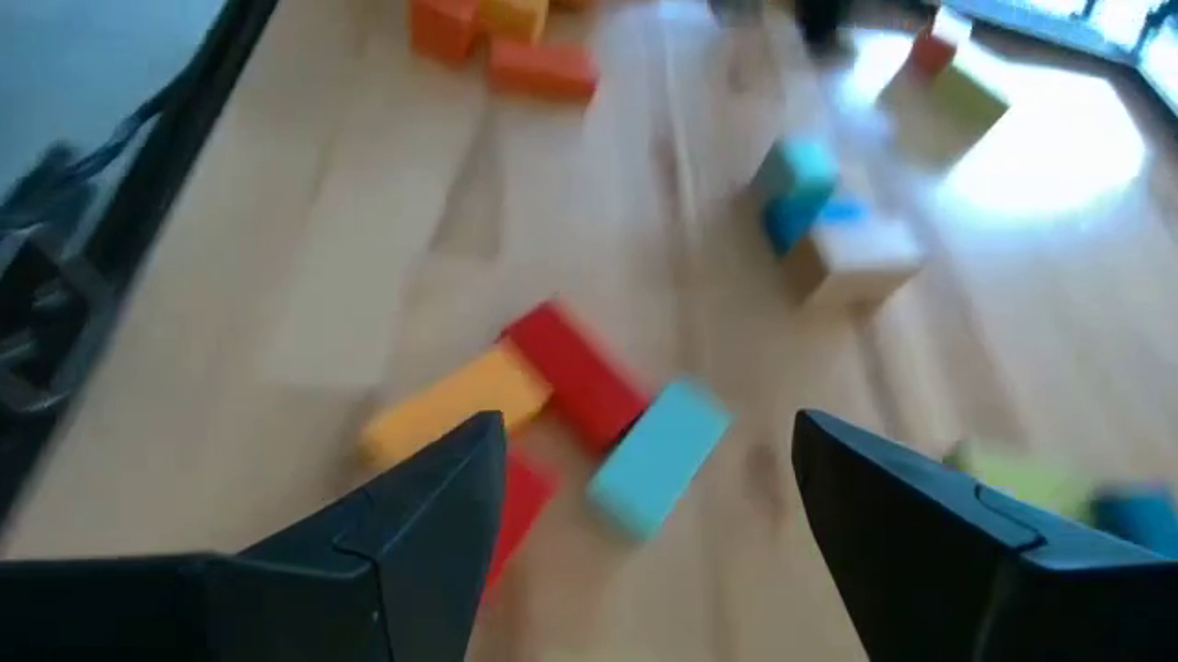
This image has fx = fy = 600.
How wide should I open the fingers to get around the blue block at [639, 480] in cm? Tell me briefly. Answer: I'd say 2.8 cm.
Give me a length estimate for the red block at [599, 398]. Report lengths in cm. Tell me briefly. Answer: About 5.9 cm.
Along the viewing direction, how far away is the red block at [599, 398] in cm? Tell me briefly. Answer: Roughly 22.9 cm from the viewpoint.
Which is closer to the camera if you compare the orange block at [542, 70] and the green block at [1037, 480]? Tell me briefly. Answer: That would be the green block.
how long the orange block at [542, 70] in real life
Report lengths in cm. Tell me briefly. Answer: 5.9 cm.
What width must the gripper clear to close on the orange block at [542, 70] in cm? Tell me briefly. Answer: 2.8 cm, roughly.
